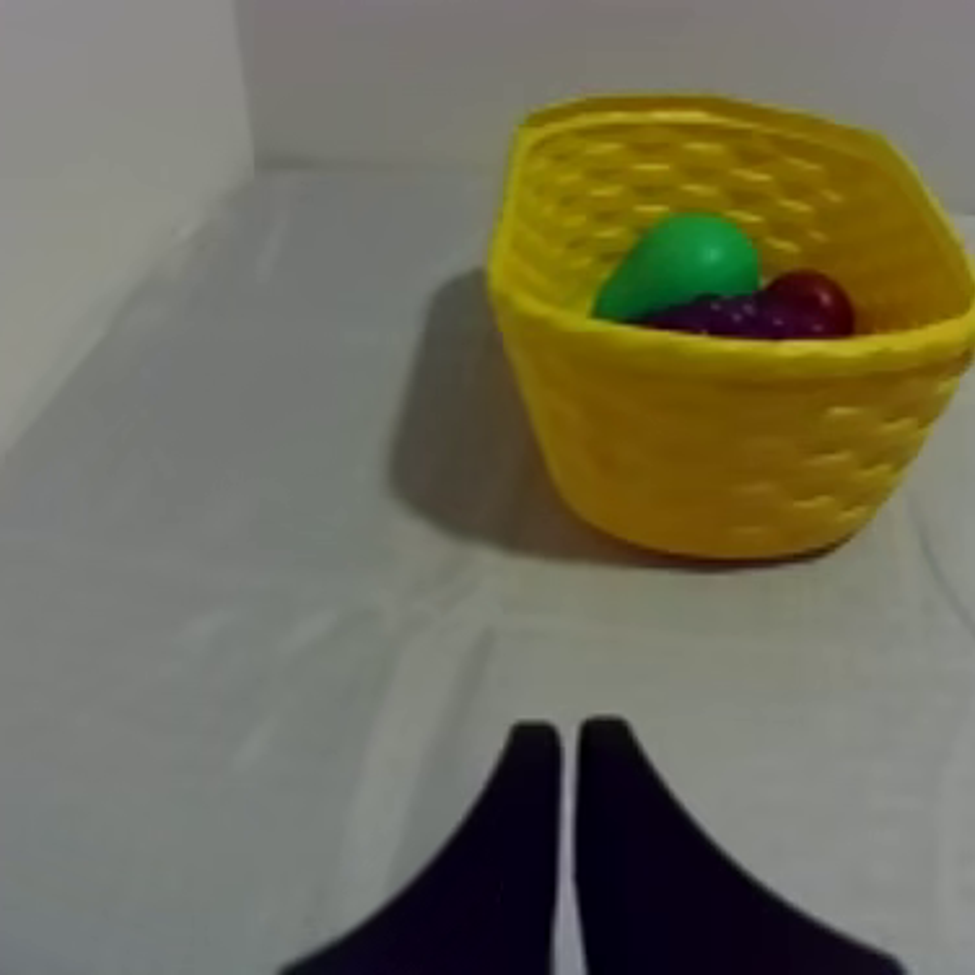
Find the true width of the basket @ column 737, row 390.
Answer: About 0.170 m
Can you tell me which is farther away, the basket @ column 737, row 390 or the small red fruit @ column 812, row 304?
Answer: The small red fruit
